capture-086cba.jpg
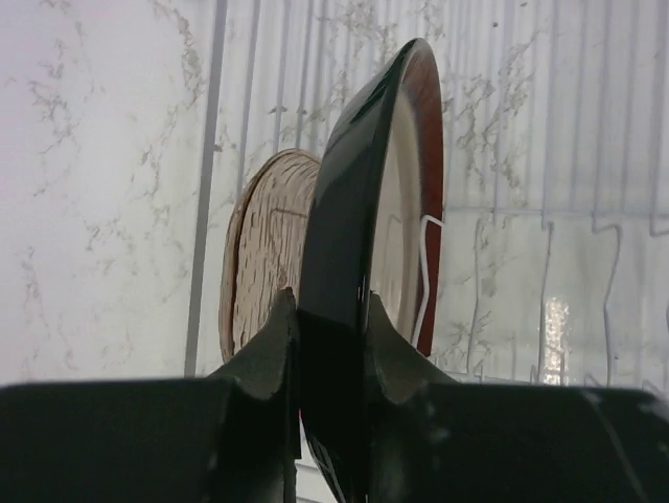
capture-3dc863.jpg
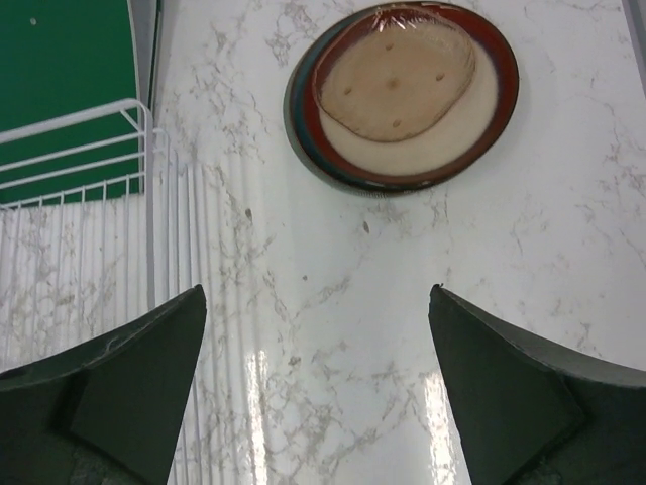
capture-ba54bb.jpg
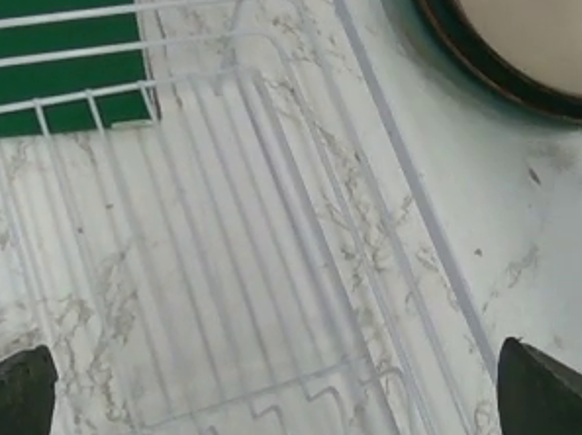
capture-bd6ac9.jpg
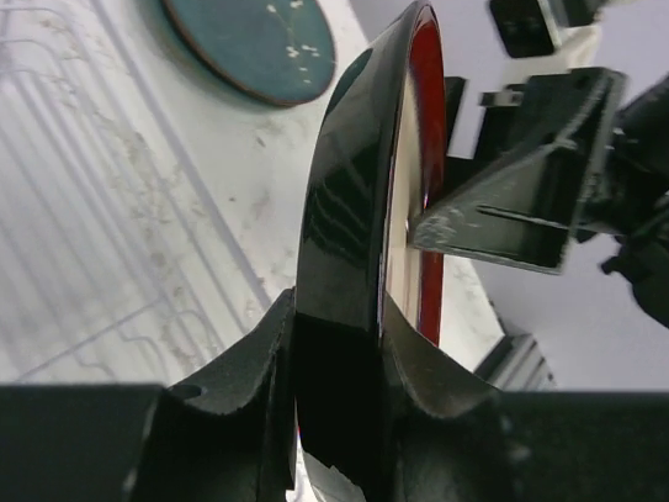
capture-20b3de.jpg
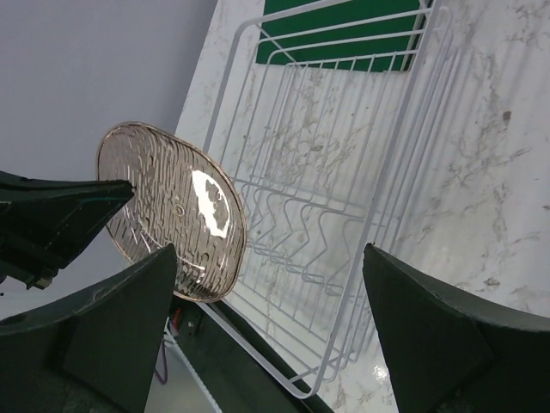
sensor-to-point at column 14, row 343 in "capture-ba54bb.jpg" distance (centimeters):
38.8
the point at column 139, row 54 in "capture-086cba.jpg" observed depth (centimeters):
36.9
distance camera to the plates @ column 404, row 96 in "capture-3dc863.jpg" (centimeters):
38.5
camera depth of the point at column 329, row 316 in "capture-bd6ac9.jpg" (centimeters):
10.9
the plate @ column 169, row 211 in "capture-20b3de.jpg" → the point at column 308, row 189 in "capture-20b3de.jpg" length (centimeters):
25.7
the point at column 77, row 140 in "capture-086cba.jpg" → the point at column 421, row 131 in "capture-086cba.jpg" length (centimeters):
33.3
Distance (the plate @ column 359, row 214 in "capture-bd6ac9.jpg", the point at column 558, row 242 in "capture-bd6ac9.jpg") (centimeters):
16.5
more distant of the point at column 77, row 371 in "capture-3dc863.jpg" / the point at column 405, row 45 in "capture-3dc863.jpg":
point at column 405, row 45 in "capture-3dc863.jpg"
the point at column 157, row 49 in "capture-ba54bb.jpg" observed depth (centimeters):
48.8
